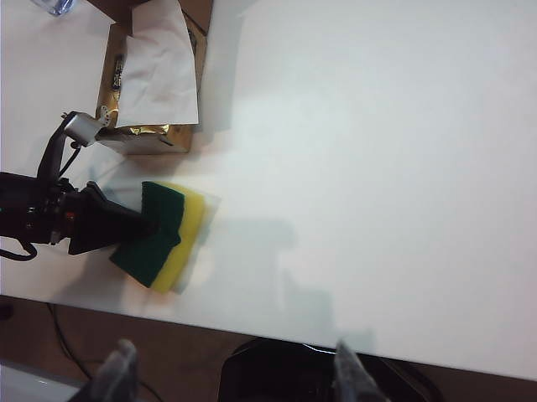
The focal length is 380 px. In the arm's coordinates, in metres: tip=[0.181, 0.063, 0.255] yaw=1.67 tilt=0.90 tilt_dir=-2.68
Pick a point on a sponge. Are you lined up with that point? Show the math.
Sponge: at (164, 236)
Where the gripper would land if it went straight down: (386, 323)
Error right in the picture ~ -0.206 m
Error up in the picture ~ 0.077 m
Picture right, in the arm's axes = (cos(yaw), sin(yaw)) = (cos(1.67), sin(1.67)) = (-0.099, 0.995)
Picture up, in the arm's axes = (-sin(yaw), cos(yaw)) = (-0.995, -0.099)
Move = error right * picture right + error up * picture up = -0.206 * (-0.099, 0.995) + 0.077 * (-0.995, -0.099) = (-0.056, -0.213) m
Goal = tip + move = (0.181, 0.063) + (-0.056, -0.213) = (0.125, -0.150) m
Distance to move = sqrt((-0.056)**2 + (-0.213)**2) = 0.220 m
Lined up (within 0.02 m)? 0.220 >= 0.02, so no
